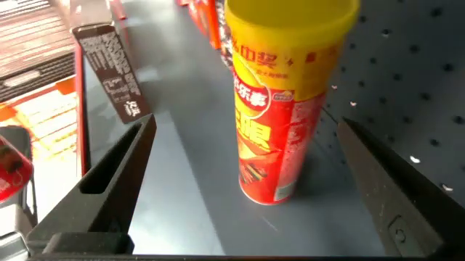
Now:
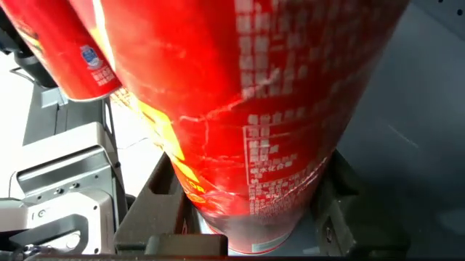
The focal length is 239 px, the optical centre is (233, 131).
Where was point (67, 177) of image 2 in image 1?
out of view
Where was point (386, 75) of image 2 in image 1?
hidden
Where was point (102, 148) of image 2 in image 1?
[19, 234]
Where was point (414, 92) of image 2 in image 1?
hidden
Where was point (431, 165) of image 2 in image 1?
[289, 243]
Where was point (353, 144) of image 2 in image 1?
[239, 227]
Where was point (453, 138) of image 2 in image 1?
[303, 219]
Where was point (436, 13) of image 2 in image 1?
hidden
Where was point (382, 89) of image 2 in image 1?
hidden
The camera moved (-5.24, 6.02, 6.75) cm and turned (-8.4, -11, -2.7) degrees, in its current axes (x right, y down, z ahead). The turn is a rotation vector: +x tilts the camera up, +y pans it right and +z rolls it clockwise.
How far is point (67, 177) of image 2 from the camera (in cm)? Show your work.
Match in image 1: out of view, so can't triangulate
Depth ~ 39.4 cm
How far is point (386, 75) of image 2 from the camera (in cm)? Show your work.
Match in image 1: hidden, so can't triangulate
Depth ~ 25.0 cm
